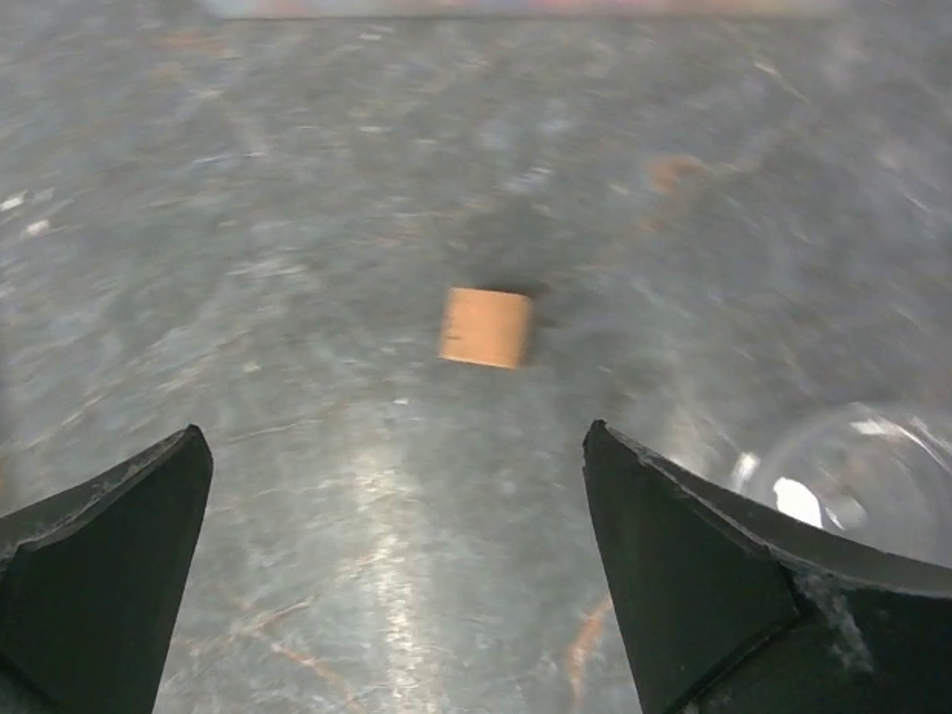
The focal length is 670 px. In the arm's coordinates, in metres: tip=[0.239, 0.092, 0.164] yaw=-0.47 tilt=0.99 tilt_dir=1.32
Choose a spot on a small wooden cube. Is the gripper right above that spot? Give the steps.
Small wooden cube: at (484, 333)
Spot straight below the gripper: (510, 426)
Error right in the picture ≈ -0.005 m
Error up in the picture ≈ 0.038 m
Picture right, in the arm's axes = (cos(yaw), sin(yaw)) = (cos(-0.47), sin(-0.47)) = (0.892, -0.453)
Picture up, in the arm's axes = (-sin(yaw), cos(yaw)) = (0.453, 0.892)
Move = error right * picture right + error up * picture up = -0.005 * (0.892, -0.453) + 0.038 * (0.453, 0.892) = (0.013, 0.036) m
Target = tip + move = (0.239, 0.092) + (0.013, 0.036) = (0.252, 0.128) m
Distance to move = sqrt(0.013^2 + 0.036^2) = 0.038 m
Lined up (within 0.02 m)? 0.038 >= 0.02, so no
